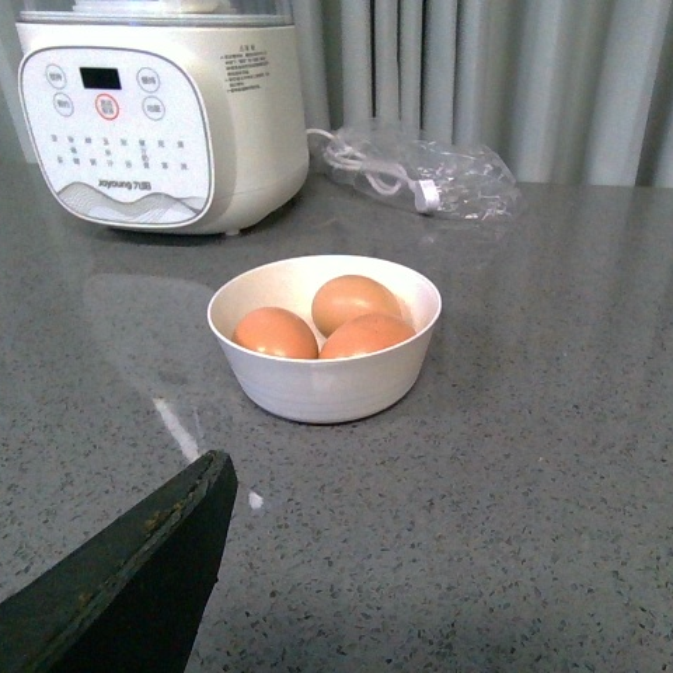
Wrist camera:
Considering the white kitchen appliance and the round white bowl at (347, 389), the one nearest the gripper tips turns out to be the round white bowl.
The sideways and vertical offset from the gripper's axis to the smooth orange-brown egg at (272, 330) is 0.073 m left and 0.060 m down.
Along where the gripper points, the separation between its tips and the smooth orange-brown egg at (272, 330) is 0.161 m.
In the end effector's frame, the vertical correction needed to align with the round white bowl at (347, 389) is 0.075 m down.
